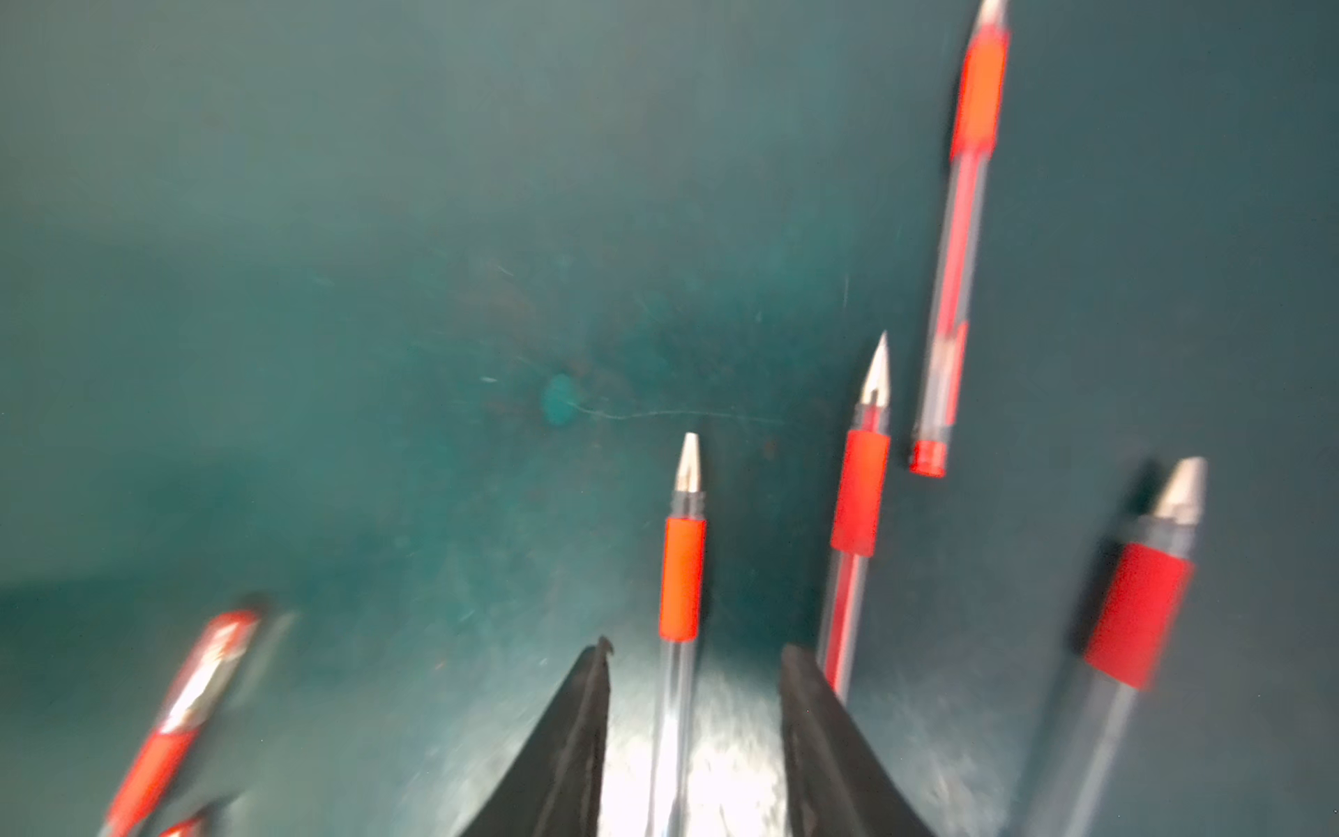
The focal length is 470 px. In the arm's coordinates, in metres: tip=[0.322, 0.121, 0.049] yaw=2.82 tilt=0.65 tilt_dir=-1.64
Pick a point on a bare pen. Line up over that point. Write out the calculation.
Bare pen: at (683, 572)
Spot straight below the gripper: (713, 624)
Gap right in the image ≈ -0.008 m
Gap up in the image ≈ 0.014 m
Image right, in the arm's axes = (cos(yaw), sin(yaw)) = (cos(2.82), sin(2.82)) = (-0.949, 0.316)
Image up, in the arm's axes = (-sin(yaw), cos(yaw)) = (-0.316, -0.949)
Move = gap right × image right + gap up × image up = -0.008 × (-0.949, 0.316) + 0.014 × (-0.316, -0.949) = (0.003, -0.016) m
Target = tip + move = (0.322, 0.121) + (0.003, -0.016) = (0.325, 0.105) m
Distance to move = √(0.003² + (-0.016)²) = 0.016 m
Already lined up (within 0.02 m)? 0.016 < 0.02, so yes
